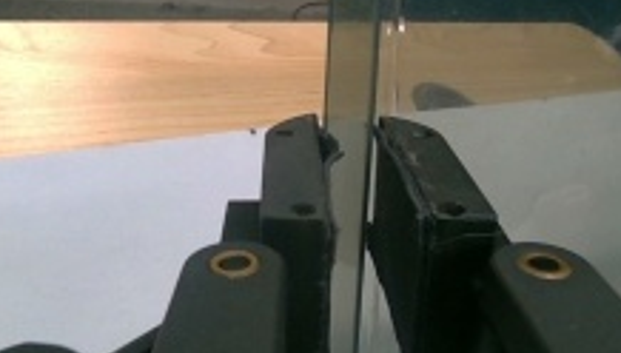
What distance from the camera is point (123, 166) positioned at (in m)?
0.21

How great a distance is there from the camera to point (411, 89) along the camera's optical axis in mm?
136

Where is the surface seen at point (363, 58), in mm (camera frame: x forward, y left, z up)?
(101, -8, 19)

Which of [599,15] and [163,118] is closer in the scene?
[599,15]

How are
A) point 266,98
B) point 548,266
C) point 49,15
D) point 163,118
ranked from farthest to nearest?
1. point 49,15
2. point 266,98
3. point 163,118
4. point 548,266

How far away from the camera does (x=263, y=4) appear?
69.11 inches

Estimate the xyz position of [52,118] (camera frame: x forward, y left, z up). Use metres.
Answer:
(0.242, 0.103, 0.023)

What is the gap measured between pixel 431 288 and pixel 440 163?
2.1 cm

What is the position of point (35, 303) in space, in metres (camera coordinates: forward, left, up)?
(0.164, 0.074, -0.034)

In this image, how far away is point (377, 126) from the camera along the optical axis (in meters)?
0.11

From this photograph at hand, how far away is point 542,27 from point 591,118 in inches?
1.40

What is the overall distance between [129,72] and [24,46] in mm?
46

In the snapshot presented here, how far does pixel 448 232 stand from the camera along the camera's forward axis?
78mm

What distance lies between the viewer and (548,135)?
0.561 feet

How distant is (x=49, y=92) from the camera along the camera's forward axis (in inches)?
9.87

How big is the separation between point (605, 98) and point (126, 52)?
0.20 metres

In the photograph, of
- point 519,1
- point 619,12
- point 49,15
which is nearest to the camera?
point 519,1

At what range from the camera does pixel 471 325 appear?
8.2 centimetres

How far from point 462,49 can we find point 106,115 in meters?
0.16

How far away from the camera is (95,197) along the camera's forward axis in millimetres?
195

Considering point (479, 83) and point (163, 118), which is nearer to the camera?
point (479, 83)

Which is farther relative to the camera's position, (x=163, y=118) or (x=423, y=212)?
(x=163, y=118)

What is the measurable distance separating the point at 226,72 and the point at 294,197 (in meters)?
0.23
